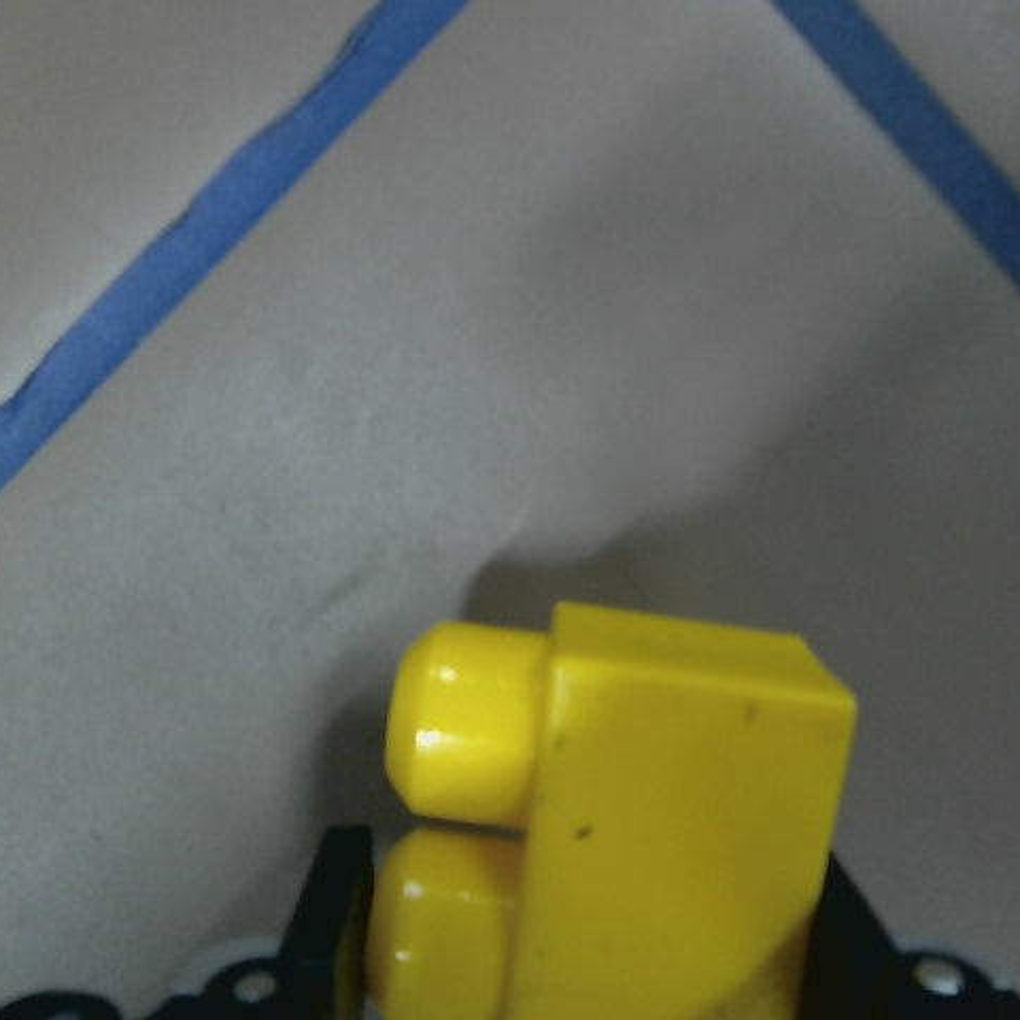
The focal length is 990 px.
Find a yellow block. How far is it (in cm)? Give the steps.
Location: (664, 755)
Edge pixels: (410, 805), (827, 843)
Size in pixels = √((827 - 410)² + (843 - 805)²) = 419 px
True size ≈ 5.3 cm
Distance from the camera = focal length × true size / size in pixels = 990 × 5.3 / 419 = 12.5 cm
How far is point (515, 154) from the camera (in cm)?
16.1
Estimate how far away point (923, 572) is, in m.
0.17
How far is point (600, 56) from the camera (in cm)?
15.9
